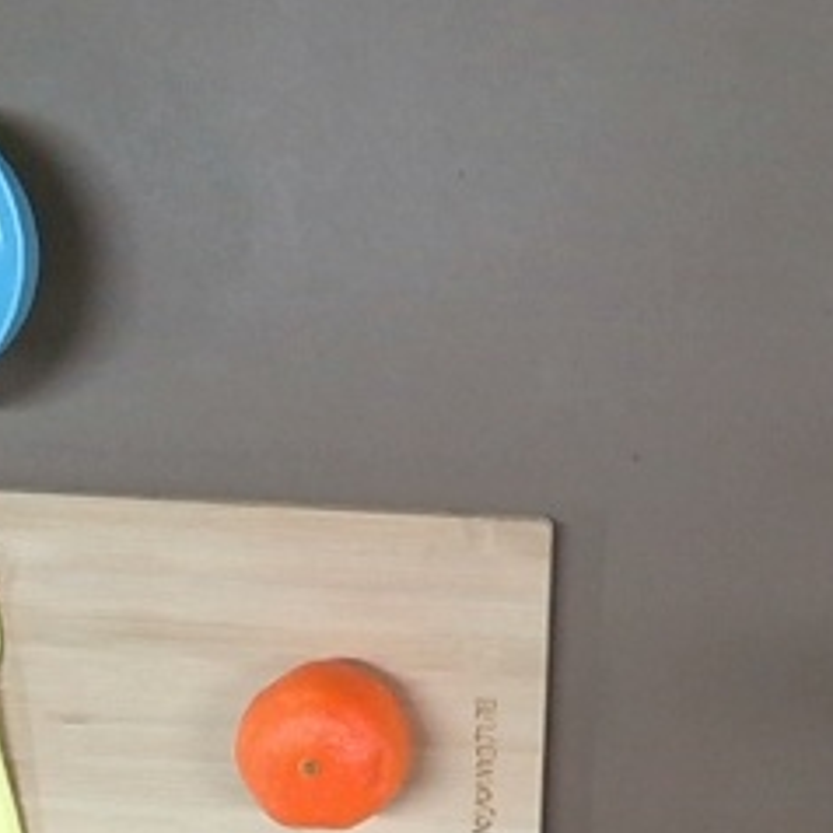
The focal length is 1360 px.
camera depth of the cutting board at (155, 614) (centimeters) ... 63
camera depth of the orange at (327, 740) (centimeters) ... 57
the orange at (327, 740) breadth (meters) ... 0.07
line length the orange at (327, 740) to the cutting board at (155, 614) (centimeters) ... 12
